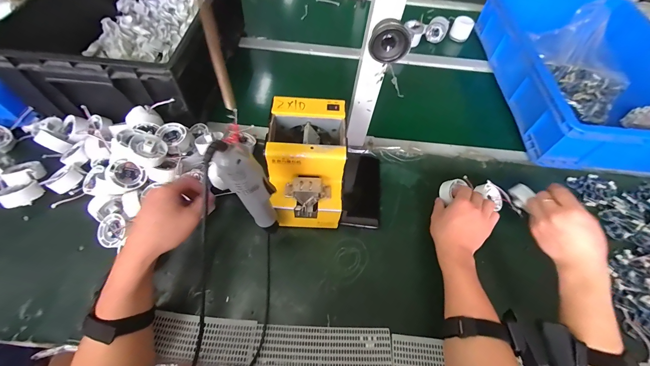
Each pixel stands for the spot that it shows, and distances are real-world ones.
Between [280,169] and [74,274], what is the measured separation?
395mm

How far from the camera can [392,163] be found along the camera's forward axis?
584 mm

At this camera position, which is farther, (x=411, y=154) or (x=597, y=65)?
(x=597, y=65)

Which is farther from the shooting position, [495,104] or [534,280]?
[495,104]

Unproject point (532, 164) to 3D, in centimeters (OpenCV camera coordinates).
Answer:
(44.7, -3.9, 59.5)

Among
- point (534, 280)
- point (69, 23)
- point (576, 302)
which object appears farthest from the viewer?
point (69, 23)

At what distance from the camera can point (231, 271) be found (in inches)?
17.81

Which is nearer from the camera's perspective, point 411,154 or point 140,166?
point 140,166

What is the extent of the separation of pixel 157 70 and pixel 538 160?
770mm

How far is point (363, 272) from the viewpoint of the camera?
46.6 cm

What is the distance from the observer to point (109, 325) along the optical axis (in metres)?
0.324

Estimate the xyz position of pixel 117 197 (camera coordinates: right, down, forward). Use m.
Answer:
(-0.350, 0.025, 0.465)

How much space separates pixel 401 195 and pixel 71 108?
729mm

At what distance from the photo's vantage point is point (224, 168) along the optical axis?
29.7cm

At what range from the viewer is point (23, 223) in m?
0.492

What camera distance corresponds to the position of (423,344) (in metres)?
0.405

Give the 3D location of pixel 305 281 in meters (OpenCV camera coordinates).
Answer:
(-0.033, 0.162, 0.454)

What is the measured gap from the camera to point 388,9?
36.1 centimetres

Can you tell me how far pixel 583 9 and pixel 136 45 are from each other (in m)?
1.132

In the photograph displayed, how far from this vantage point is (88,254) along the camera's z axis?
0.470 metres

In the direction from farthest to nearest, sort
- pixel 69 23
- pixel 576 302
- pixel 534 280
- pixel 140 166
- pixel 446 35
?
pixel 446 35 → pixel 69 23 → pixel 534 280 → pixel 140 166 → pixel 576 302

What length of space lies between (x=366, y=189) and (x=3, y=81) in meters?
0.769

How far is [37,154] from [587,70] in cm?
126.7
